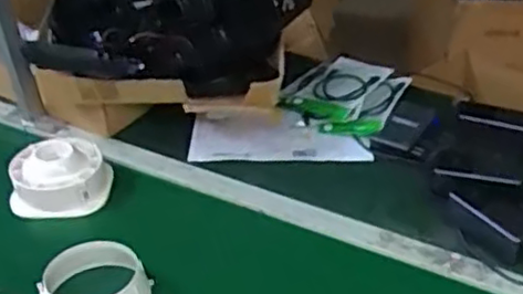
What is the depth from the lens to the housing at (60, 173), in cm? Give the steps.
Opposite edges: (8, 176), (114, 176)
Real size across the line of sight ≈ 15.7 cm
Apparent size = 114 - 8 = 106 px
Focal length ≈ 710 px
Distance from the camera = focal length · real size / apparent size = 710 · 15.7 / 106 = 105.2 cm
